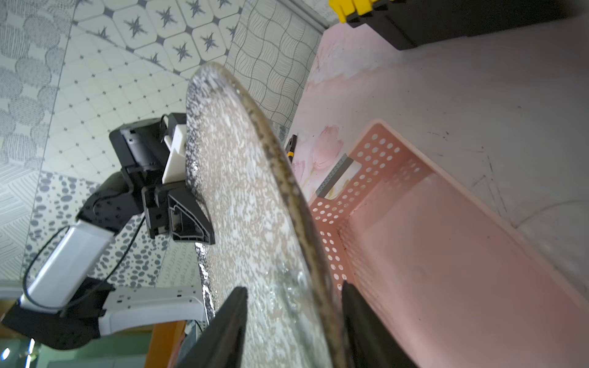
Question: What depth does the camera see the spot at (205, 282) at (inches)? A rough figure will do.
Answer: Approximately 11 inches.

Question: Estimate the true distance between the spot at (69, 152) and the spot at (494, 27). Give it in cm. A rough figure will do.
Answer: Approximately 89 centimetres.

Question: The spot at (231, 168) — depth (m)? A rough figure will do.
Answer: Approximately 0.15 metres.

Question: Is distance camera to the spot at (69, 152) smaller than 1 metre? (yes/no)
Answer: Yes.

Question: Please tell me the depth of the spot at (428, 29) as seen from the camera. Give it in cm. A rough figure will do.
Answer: Approximately 29 centimetres.

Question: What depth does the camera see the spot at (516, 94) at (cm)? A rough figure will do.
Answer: Approximately 22 centimetres.

